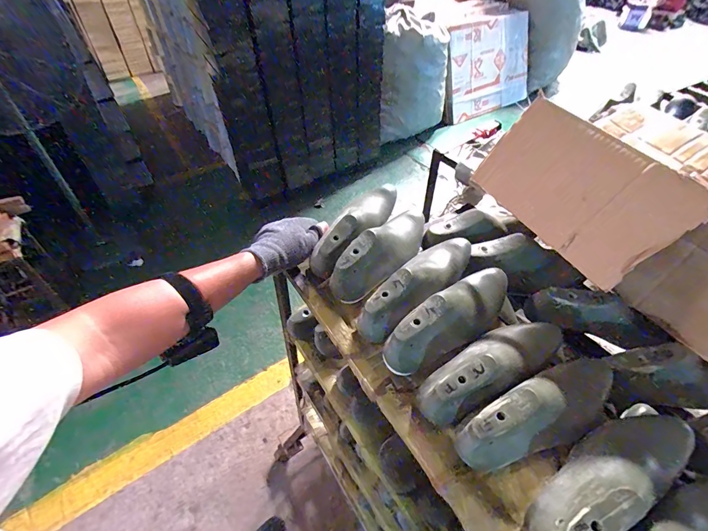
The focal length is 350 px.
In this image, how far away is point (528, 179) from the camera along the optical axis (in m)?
0.531

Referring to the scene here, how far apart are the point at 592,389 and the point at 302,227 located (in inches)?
18.28

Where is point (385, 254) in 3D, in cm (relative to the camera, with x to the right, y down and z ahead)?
(5.1, -1.7, 56.1)

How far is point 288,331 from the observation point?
28.75 inches

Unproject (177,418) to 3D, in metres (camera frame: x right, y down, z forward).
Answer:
(-0.706, 0.613, 1.421)

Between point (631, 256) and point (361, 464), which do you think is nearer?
point (631, 256)

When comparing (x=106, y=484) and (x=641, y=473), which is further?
(x=106, y=484)

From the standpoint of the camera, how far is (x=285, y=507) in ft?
4.064

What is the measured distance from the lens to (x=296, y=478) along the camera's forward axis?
4.205 ft

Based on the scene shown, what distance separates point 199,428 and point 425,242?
125.3cm

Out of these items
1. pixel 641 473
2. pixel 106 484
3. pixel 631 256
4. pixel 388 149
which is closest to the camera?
pixel 641 473

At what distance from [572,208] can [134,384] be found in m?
1.642

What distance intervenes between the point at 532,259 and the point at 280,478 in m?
1.184

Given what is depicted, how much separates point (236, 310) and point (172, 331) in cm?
133.7

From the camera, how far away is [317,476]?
128.3 centimetres

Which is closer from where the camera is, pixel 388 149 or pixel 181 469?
pixel 181 469

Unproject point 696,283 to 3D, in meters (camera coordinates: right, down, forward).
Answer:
(0.455, 0.024, 0.471)

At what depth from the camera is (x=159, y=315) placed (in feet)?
1.366

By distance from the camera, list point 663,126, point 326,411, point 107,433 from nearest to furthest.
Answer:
point 663,126
point 326,411
point 107,433

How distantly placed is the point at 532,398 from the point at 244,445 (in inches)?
49.90

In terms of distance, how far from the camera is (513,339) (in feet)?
1.586

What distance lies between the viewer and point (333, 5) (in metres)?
1.772

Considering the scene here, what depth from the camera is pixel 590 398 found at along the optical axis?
441mm
